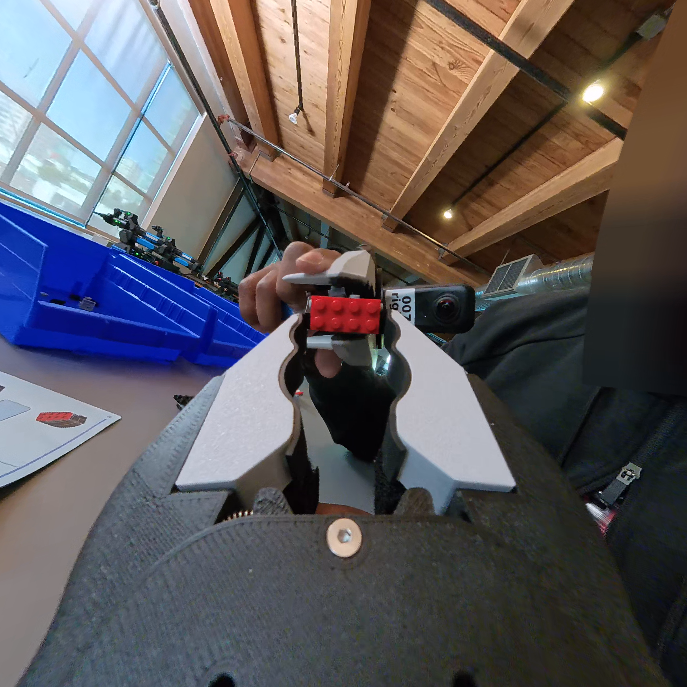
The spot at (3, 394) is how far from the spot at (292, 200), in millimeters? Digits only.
5435

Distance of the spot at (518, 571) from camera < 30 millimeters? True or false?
false

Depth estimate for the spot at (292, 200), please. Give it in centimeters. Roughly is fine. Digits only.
499

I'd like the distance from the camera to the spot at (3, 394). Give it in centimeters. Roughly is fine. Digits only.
22

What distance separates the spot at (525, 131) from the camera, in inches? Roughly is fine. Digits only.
104

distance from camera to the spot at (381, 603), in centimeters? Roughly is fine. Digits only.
4

